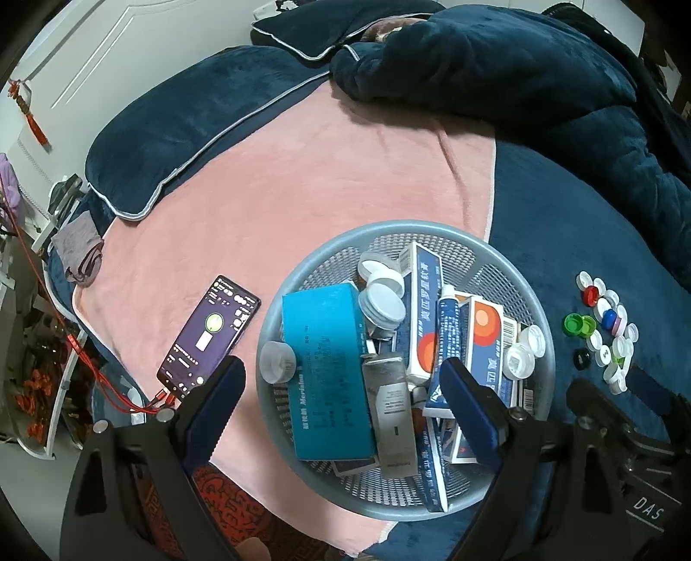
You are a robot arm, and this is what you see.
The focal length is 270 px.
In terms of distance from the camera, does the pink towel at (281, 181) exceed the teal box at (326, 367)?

yes

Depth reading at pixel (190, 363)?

255 millimetres

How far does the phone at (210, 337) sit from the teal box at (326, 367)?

171 millimetres

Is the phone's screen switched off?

No, it's lit up.

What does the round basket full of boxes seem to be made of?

Plastic

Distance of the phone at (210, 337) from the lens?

269 millimetres

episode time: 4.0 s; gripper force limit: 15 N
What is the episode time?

The episode time is 4.0 s.

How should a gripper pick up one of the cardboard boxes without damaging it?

Grip its sides gently to avoid crushing it.

